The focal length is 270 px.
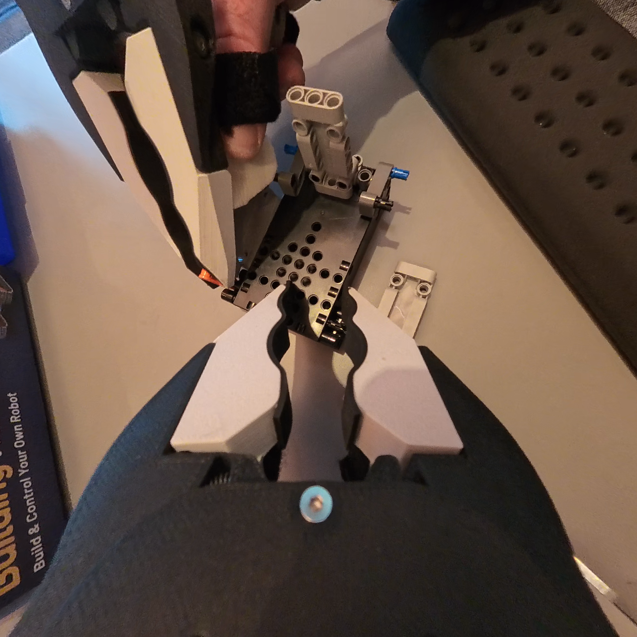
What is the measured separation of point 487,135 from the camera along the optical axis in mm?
156

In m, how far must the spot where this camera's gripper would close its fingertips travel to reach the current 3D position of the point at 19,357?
0.222

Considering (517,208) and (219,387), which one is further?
(517,208)

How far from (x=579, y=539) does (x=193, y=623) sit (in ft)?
0.583

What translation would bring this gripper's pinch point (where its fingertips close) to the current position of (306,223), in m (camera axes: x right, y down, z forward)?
(-0.007, -0.039, 0.003)

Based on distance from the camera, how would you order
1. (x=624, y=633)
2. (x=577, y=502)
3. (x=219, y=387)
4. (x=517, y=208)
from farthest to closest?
(x=517, y=208)
(x=577, y=502)
(x=624, y=633)
(x=219, y=387)

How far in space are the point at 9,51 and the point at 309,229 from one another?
41.6 centimetres

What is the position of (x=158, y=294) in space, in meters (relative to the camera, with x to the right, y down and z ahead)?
(-0.117, -0.018, 0.195)

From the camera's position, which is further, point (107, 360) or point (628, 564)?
point (107, 360)

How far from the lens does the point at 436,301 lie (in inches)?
6.24

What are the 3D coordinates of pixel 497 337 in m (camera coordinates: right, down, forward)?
(0.100, 0.010, 0.149)

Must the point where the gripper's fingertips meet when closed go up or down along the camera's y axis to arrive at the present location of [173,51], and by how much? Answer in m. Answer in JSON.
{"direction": "up", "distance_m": 0.067}

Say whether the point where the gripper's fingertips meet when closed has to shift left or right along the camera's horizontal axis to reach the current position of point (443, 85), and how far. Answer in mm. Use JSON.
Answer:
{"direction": "right", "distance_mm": 78}

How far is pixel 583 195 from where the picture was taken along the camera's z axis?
136mm

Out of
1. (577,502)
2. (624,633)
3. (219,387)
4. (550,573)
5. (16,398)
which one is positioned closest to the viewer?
(550,573)

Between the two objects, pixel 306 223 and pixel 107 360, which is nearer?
pixel 306 223

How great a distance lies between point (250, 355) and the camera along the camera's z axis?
0.089 meters

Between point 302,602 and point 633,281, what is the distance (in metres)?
0.185

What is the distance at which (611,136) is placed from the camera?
138 millimetres

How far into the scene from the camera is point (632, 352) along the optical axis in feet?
0.426

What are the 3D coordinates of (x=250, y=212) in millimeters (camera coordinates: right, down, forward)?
(-39, -60, 151)

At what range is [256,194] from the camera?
150 mm

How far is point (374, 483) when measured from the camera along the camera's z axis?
5.2 cm

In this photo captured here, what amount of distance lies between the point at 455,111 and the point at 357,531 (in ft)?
0.715

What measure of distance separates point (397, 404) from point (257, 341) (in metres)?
0.051

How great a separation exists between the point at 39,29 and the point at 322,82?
0.162 metres

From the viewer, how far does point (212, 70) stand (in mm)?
90
